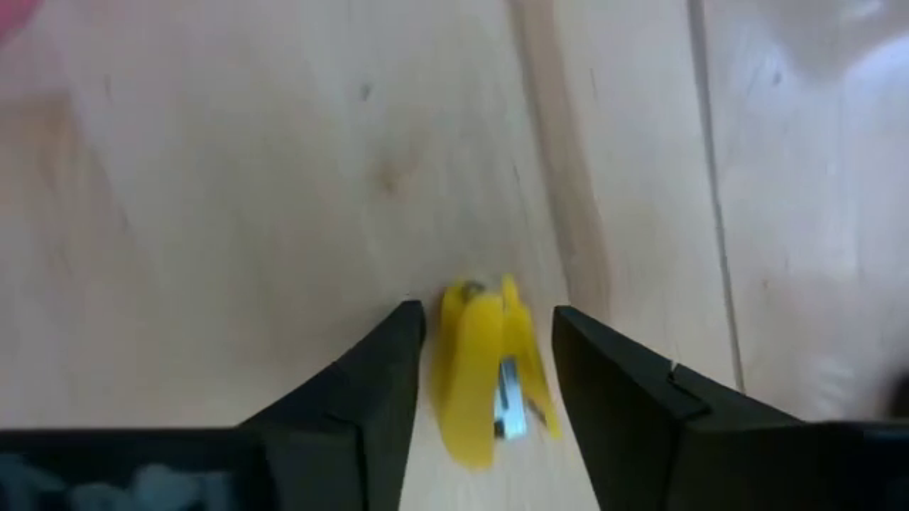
[request] How far is the small yellow stapler remover from where the fingertips are?
[reply] The straight-line distance between the gripper tips and the small yellow stapler remover is 0.015 metres.
